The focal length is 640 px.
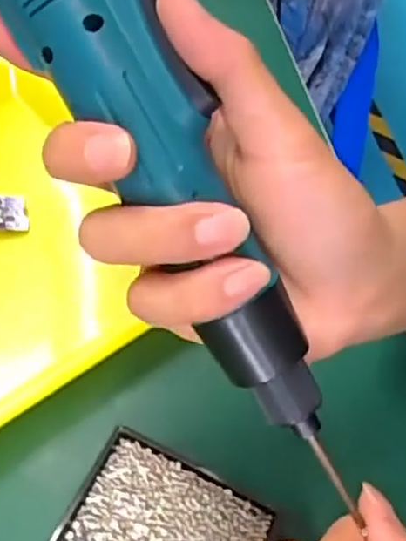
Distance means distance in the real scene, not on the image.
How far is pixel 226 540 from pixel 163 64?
0.21 m

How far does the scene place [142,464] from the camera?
1.014 ft

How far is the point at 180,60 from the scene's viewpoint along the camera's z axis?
0.623ft

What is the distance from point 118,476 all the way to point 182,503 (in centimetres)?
3.3

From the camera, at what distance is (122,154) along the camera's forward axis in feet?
0.60

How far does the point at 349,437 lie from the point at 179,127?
22.8 cm

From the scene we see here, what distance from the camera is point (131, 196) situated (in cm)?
19.7

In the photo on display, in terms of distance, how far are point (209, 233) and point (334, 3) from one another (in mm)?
775

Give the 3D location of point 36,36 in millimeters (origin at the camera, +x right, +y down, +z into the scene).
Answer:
(-51, -72, 190)

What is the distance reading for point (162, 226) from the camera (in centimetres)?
18.9

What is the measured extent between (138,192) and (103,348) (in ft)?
0.49

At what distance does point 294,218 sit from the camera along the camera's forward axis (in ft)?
0.67

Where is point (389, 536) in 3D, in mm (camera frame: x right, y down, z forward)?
(63, 90, 223)

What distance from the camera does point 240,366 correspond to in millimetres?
213

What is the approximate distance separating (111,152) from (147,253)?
0.104ft

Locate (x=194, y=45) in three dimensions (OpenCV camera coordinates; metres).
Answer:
(-0.003, -0.068, 0.187)

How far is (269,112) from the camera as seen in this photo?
0.644 feet

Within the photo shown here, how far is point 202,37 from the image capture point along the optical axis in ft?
0.61
